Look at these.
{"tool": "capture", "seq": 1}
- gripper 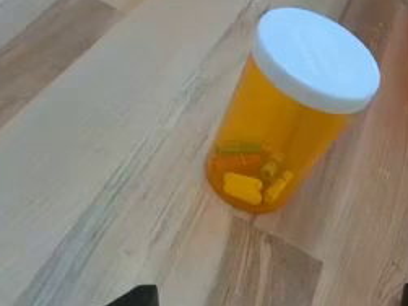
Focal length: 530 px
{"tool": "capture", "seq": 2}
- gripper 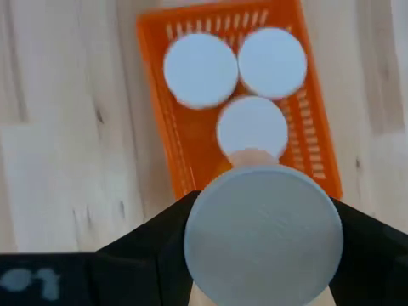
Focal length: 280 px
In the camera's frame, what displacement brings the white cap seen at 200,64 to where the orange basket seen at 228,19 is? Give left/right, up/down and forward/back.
0.6 inches to the right, then 1.5 inches up, then 1.0 inches forward.
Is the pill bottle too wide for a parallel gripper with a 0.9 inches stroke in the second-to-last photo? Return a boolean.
True
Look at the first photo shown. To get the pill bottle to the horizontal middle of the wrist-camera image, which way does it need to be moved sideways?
Left.
